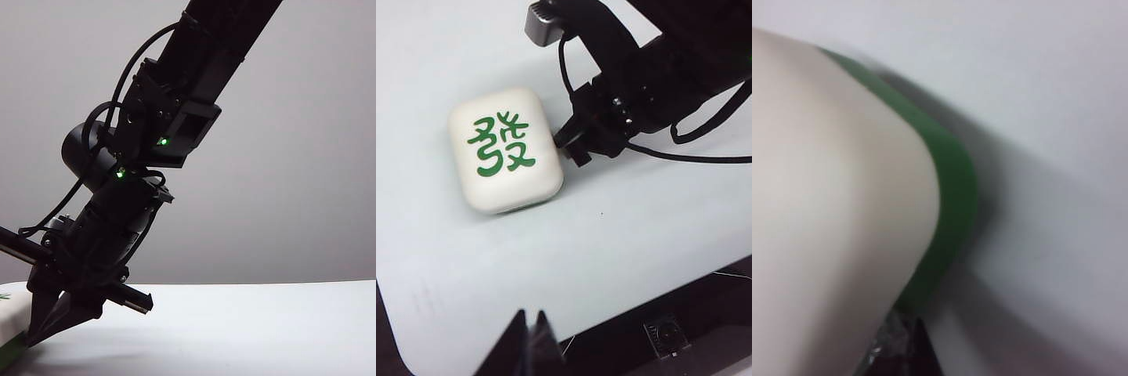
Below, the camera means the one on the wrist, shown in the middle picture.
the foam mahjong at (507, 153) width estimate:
3 in
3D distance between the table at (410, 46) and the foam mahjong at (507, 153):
7 in
